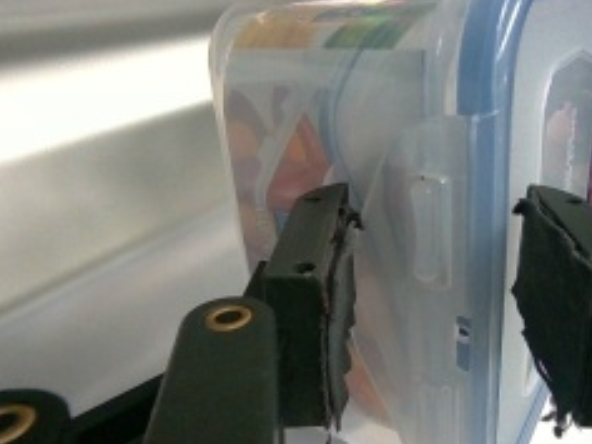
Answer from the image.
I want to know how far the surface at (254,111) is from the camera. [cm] 13.1 cm
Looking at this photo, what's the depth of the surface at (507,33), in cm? 8.5 cm
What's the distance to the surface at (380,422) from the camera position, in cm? 14.7 cm
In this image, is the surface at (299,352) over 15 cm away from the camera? Nope
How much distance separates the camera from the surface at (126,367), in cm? 18.3 cm
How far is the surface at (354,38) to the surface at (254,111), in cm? 3.5 cm
